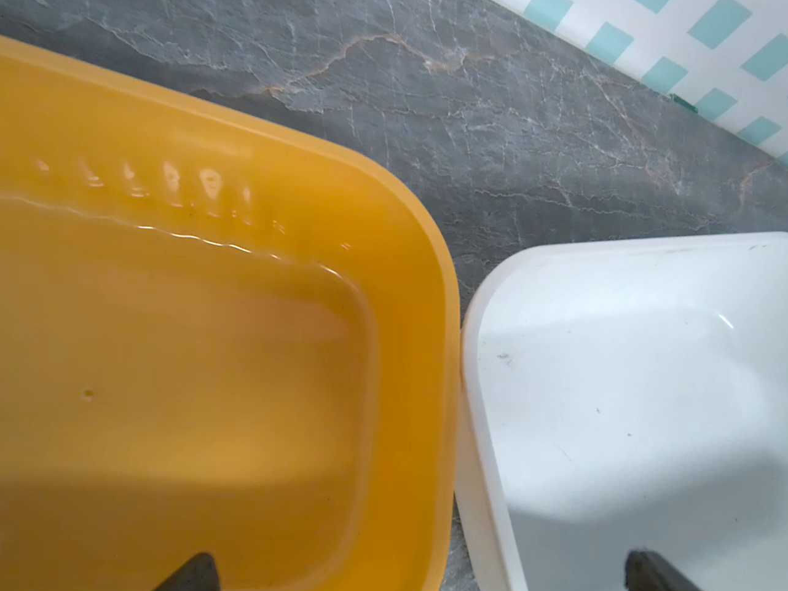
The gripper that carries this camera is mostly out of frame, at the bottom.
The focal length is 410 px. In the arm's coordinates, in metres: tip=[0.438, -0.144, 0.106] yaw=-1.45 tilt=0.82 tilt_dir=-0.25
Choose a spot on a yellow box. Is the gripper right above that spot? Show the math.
Yellow box: pixel (78, 371)
Where the gripper would land: (342, 531)
Error right in the image ≈ -0.102 m
Error up in the image ≈ 0.057 m
Image right, in the arm's axes = (cos(yaw), sin(yaw)) = (cos(-1.45), sin(-1.45)) = (0.121, -0.993)
Image up, in the arm's axes = (-sin(yaw), cos(yaw)) = (0.993, 0.121)
Move = error right · image right + error up · image up = -0.102 · (0.121, -0.993) + 0.057 · (0.993, 0.121) = (0.044, 0.108) m
Goal = tip + move = (0.438, -0.144) + (0.044, 0.108) = (0.482, -0.036) m
Length of the move = √(0.044² + 0.108²) = 0.117 m
Lined up (within 0.02 m)? 0.117 ≥ 0.02, so no
